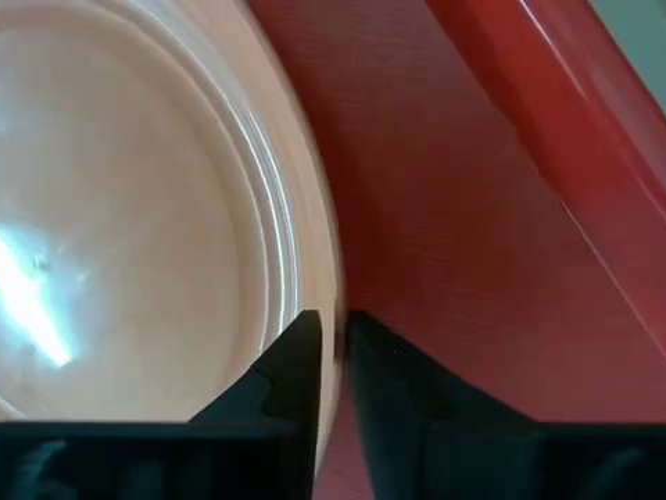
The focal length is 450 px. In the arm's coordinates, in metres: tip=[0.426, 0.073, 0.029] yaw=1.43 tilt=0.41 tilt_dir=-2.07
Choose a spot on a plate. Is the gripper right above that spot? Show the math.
Plate: at (95, 236)
Going straight down, the gripper lands at: (369, 297)
Error right in the image ≈ -0.083 m
Error up in the image ≈ 0.017 m
Image right, in the arm's axes = (cos(yaw), sin(yaw)) = (cos(1.43), sin(1.43)) = (0.140, 0.990)
Image up, in the arm's axes = (-sin(yaw), cos(yaw)) = (-0.990, 0.140)
Move = error right × image right + error up × image up = -0.083 × (0.140, 0.990) + 0.017 × (-0.990, 0.140) = (-0.028, -0.080) m
Goal = tip + move = (0.426, 0.073) + (-0.028, -0.080) = (0.398, -0.007) m
Length of the move = √((-0.028)² + (-0.080)²) = 0.085 m
Lined up (within 0.02 m)? 0.085 ≥ 0.02, so no
